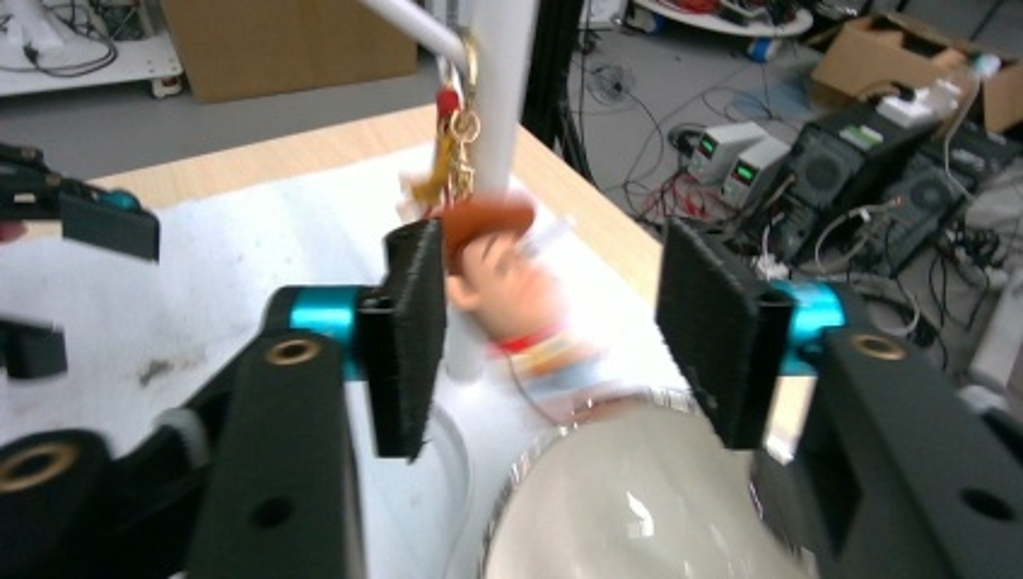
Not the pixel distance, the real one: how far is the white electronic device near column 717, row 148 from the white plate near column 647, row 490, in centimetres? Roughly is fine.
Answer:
Approximately 151 cm
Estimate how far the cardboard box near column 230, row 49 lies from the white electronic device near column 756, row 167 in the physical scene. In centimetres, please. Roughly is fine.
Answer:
Approximately 156 cm
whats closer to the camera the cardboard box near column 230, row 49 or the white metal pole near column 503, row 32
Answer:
The white metal pole
